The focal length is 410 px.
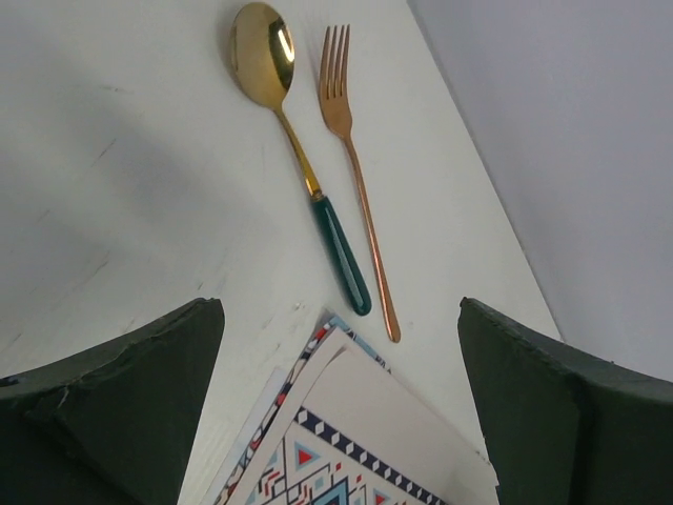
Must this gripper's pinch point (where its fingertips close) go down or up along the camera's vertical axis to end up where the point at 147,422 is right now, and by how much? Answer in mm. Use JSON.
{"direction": "down", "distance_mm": 20}

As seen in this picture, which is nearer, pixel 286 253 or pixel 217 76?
pixel 217 76

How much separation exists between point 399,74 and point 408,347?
0.20 metres

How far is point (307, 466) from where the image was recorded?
252 millimetres

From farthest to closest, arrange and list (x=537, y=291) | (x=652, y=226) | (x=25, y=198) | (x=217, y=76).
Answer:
(x=537, y=291), (x=652, y=226), (x=217, y=76), (x=25, y=198)

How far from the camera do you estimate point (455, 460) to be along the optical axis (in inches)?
15.17

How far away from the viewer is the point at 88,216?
0.534 feet

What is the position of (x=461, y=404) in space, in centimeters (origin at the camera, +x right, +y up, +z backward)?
(11.7, -14.0, -38.8)

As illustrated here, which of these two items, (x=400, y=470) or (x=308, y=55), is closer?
(x=308, y=55)

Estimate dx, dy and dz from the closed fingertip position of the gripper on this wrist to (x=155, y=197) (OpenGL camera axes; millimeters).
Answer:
(-80, 44, -31)

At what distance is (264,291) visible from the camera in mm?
224

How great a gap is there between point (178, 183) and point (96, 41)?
2.45 inches

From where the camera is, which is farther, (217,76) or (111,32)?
(217,76)

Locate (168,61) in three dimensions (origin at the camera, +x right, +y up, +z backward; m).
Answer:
(-0.075, 0.086, -0.181)

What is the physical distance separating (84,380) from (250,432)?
16.5 cm

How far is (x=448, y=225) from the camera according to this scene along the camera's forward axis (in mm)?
354

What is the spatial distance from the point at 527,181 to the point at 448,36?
6.74 inches

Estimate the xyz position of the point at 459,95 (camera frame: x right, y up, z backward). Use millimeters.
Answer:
(109, 144, -366)

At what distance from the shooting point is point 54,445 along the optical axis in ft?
0.21

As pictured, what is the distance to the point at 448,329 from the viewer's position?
36.3 centimetres

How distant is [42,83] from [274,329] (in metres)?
0.15

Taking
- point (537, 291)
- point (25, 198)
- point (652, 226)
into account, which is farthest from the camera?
point (537, 291)

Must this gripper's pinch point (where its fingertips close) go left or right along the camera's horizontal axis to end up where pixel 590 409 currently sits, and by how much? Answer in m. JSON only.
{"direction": "right", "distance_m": 0.043}

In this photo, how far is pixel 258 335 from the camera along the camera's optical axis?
0.22 m

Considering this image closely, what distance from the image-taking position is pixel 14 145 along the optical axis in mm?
145

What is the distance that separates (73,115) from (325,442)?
223 mm

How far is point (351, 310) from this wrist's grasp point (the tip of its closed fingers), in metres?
0.13
